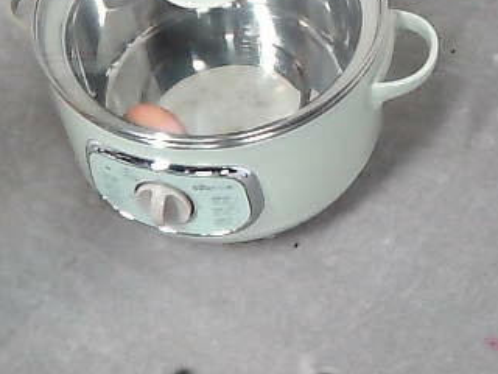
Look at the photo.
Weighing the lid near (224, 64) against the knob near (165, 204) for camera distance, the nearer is the knob.
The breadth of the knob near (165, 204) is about 3 centimetres.
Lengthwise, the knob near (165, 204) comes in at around 4 centimetres.
